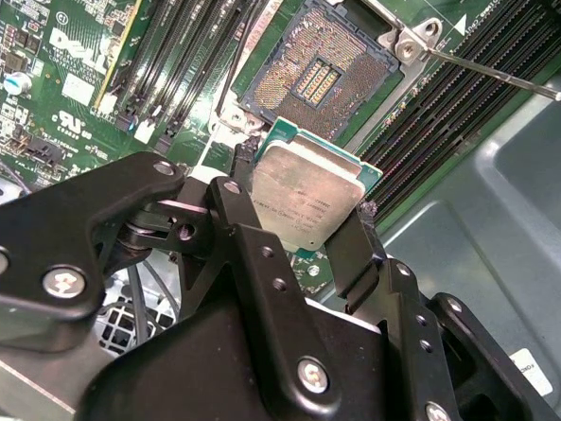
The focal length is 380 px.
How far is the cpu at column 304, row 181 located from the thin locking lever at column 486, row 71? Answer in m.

0.076 m

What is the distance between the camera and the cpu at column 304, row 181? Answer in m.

0.141 m

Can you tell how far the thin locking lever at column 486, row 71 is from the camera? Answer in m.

0.134 m

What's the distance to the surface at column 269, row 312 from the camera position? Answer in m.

0.072 m

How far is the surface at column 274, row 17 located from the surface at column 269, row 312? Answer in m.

0.137 m

